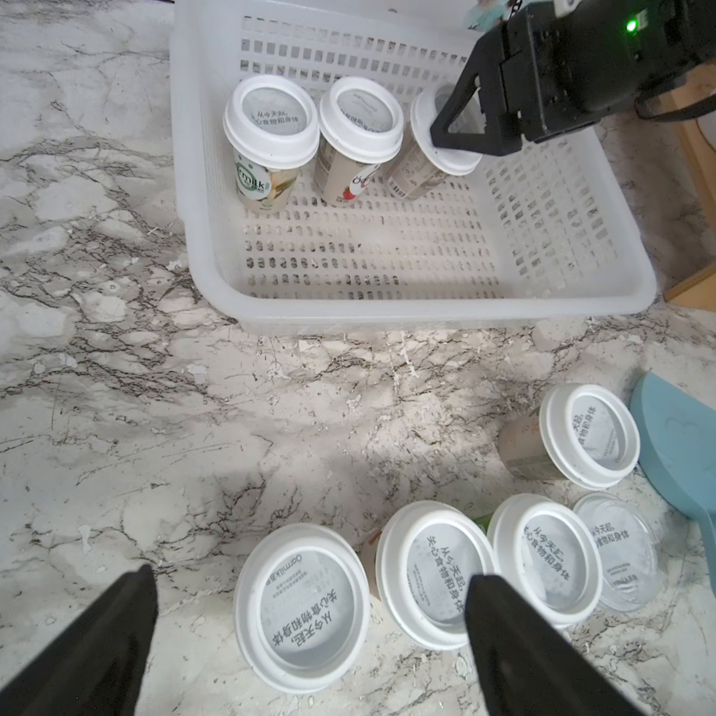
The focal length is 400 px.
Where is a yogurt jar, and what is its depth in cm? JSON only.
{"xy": [270, 110], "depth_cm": 30.0}
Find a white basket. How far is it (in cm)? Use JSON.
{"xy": [517, 244], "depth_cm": 38.4}
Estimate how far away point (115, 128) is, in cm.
35.8
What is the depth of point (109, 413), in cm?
27.8
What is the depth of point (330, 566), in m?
0.207
